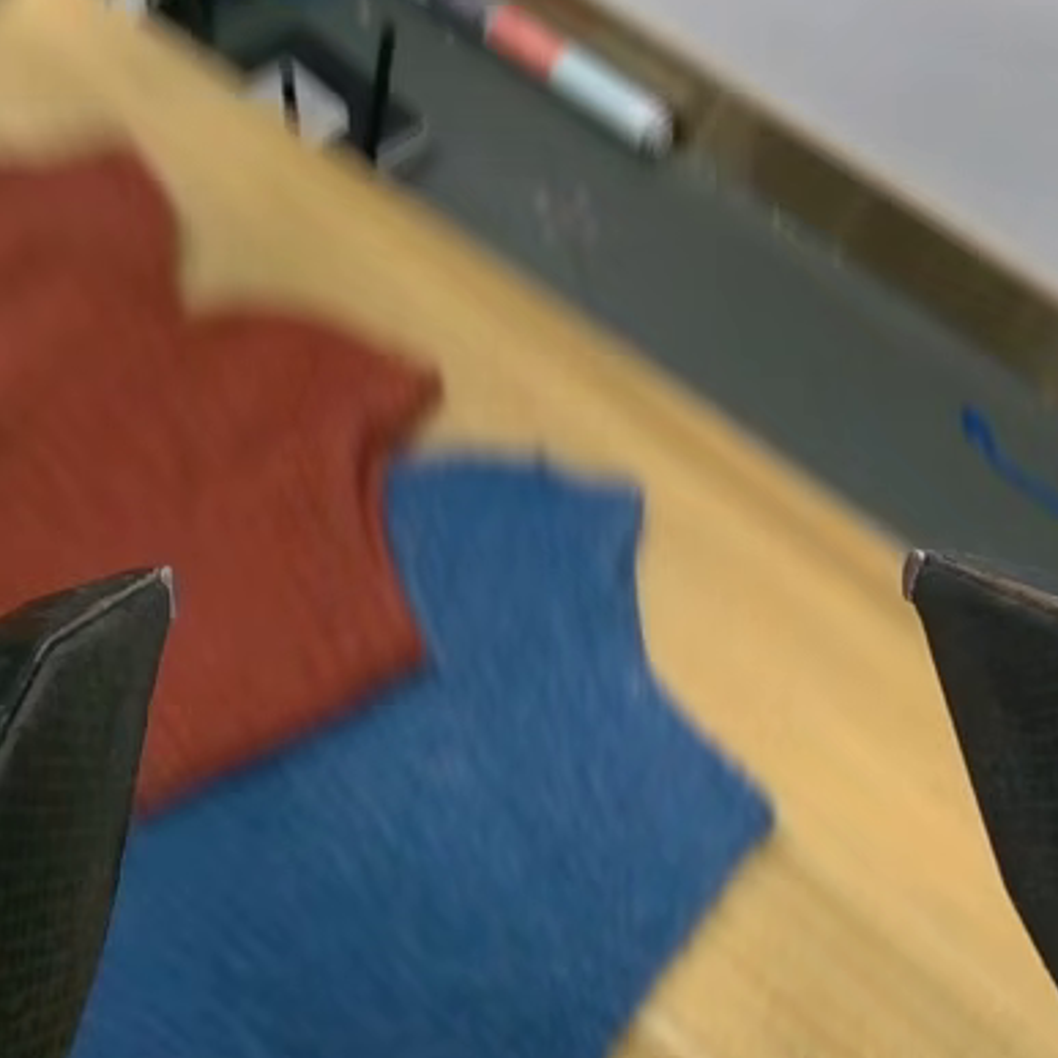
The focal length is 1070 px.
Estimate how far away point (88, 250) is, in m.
0.237
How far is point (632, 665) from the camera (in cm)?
19.7
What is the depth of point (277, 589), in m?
0.201
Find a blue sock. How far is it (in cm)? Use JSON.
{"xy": [397, 887], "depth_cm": 17.6}
